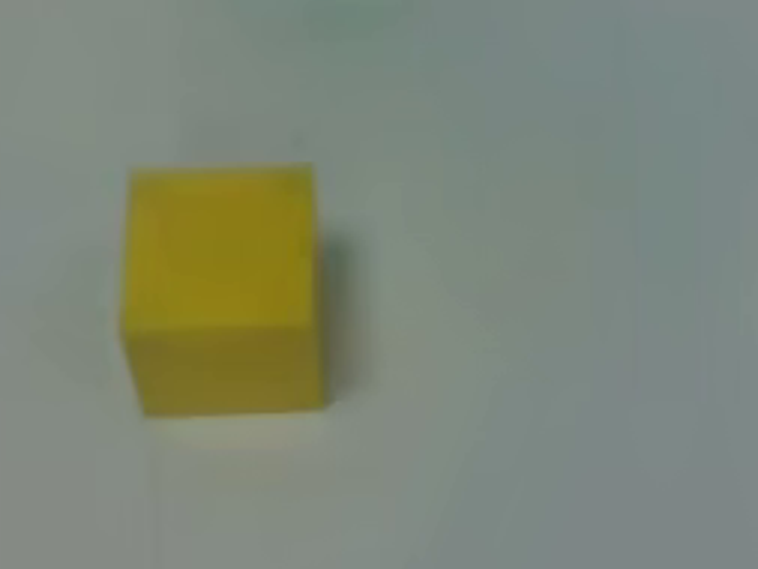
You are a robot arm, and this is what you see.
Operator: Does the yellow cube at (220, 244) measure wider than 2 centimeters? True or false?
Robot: True
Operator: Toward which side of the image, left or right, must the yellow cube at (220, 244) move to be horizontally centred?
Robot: Right
